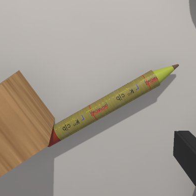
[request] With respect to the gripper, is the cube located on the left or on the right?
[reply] left
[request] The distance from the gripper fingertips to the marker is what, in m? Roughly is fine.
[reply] 0.11
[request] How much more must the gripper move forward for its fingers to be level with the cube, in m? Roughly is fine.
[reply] 0.07
